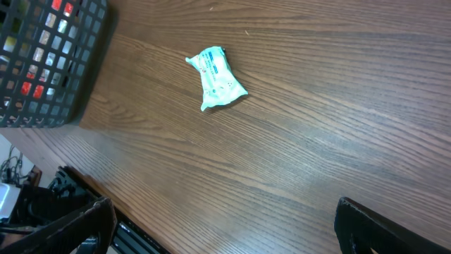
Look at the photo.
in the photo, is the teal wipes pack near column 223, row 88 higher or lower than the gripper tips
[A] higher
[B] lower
A
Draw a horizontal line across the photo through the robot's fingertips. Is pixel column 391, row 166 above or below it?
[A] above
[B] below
A
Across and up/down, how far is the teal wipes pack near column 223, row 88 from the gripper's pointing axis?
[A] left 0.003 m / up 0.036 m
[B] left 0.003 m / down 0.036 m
B
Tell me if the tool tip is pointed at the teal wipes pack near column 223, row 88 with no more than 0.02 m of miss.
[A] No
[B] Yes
A
